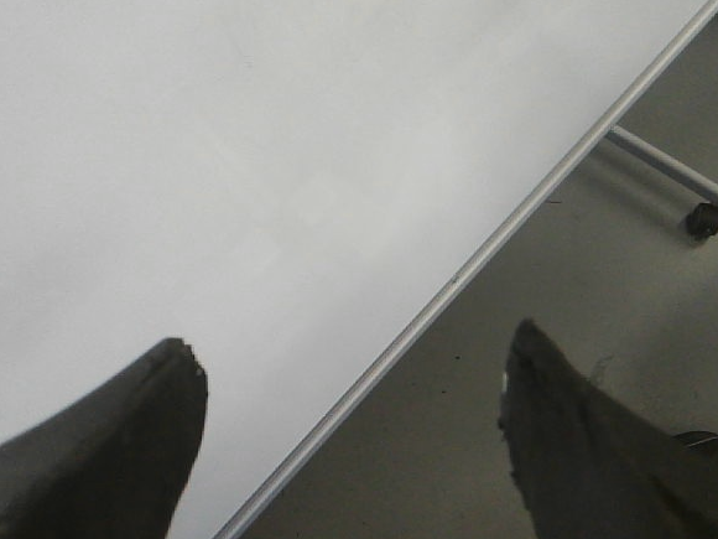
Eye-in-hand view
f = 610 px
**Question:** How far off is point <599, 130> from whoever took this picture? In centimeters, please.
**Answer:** Approximately 51.8 centimeters.

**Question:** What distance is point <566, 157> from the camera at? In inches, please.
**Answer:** Approximately 20.1 inches.

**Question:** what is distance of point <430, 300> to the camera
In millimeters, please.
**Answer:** Approximately 475 millimeters.

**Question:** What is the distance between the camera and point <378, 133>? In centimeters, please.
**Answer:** Approximately 39.5 centimeters.

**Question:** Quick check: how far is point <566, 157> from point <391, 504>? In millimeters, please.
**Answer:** Approximately 751 millimeters.

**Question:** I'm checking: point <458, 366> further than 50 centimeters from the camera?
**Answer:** Yes.

